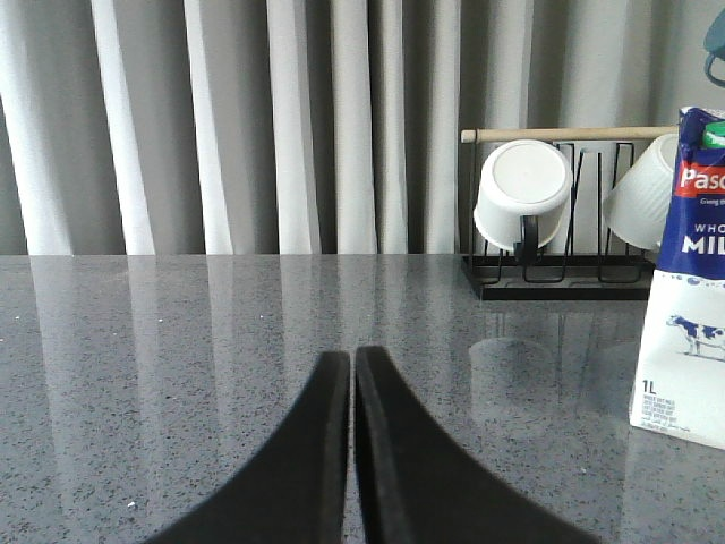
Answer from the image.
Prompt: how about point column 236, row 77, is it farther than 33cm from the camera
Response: yep

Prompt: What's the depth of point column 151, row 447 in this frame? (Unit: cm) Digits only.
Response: 35.3

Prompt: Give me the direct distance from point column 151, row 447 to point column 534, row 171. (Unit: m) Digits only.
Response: 0.412

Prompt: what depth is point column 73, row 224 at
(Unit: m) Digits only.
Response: 0.809

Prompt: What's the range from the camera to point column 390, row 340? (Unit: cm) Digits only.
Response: 50.4

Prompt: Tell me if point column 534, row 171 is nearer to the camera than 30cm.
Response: nope

